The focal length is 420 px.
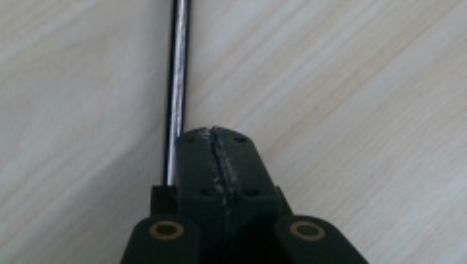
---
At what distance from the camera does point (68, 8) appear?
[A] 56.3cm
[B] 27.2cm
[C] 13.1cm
[C]

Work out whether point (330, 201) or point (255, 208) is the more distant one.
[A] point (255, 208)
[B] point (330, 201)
[B]

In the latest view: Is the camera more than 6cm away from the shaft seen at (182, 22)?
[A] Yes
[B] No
[A]

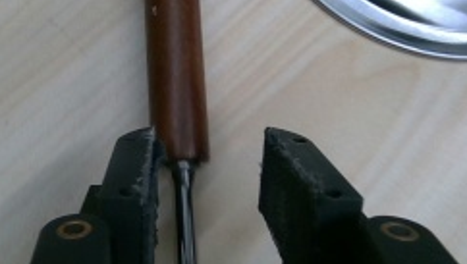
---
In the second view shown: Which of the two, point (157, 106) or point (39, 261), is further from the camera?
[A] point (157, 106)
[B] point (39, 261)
[A]

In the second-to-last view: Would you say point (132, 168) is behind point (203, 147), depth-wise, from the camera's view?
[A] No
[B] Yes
[B]

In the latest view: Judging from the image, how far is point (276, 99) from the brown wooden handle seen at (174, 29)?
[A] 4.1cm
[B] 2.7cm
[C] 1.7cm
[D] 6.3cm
[A]

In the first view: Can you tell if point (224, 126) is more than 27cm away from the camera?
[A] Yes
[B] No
[B]

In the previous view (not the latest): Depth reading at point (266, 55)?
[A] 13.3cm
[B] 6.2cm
[A]

